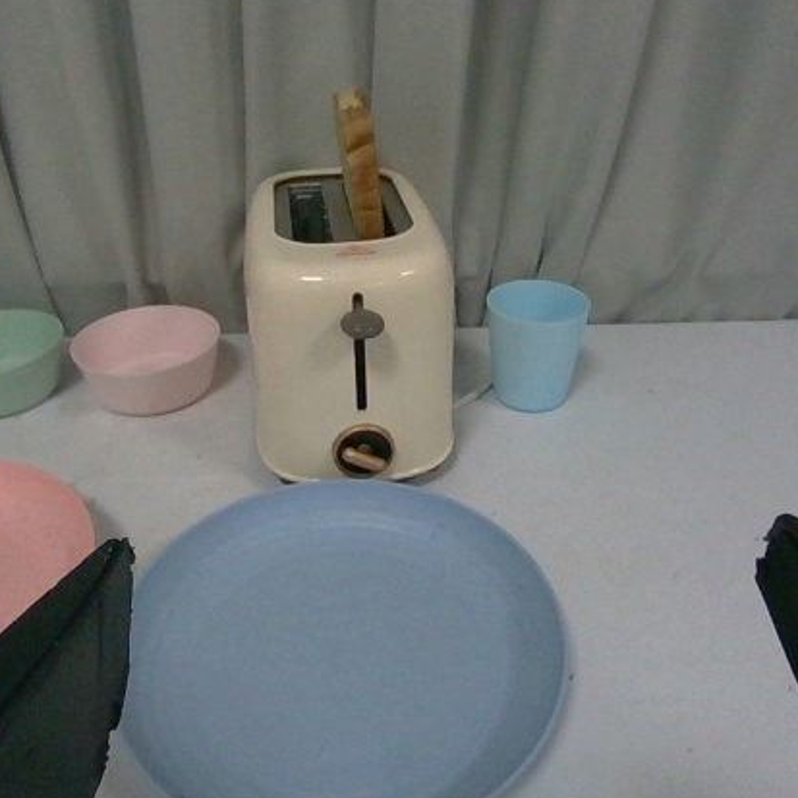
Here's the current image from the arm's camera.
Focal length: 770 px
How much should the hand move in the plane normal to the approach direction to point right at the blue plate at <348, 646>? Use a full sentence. Aligning the claw with the blue plate at <348, 646> in the tool frame takes 1.1 centimeters left and 26.0 centimeters down.
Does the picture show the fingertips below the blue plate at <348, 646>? No.
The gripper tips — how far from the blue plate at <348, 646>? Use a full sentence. The distance separating the blue plate at <348, 646> from the fingertips is 32.9 centimeters.
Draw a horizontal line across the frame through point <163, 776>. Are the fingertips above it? Yes.
